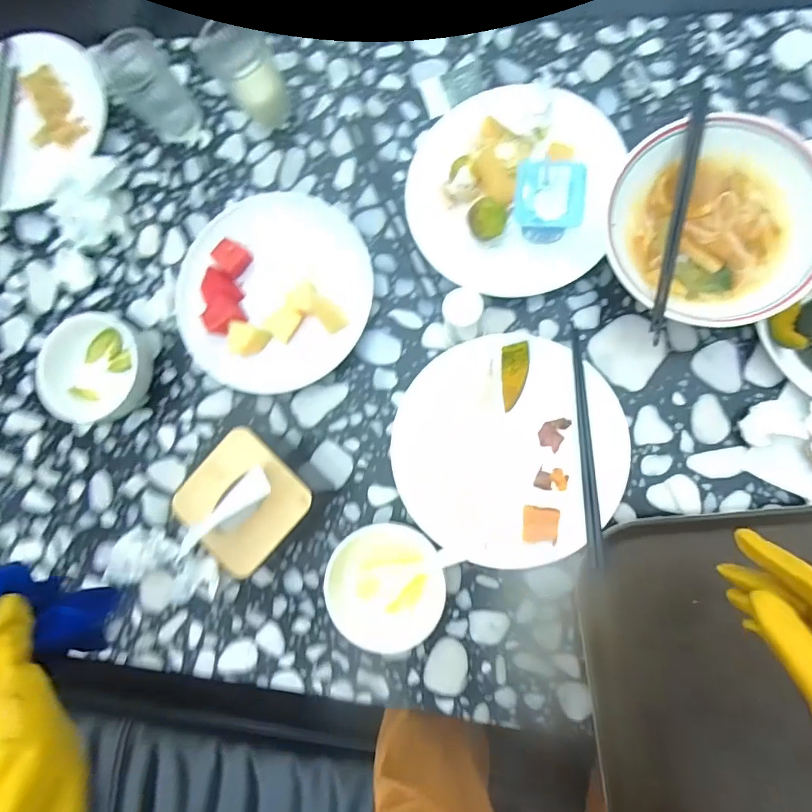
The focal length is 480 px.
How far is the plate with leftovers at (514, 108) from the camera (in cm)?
48.5
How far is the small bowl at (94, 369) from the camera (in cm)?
54.7
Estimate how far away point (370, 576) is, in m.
0.455
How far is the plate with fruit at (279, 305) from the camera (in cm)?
53.2
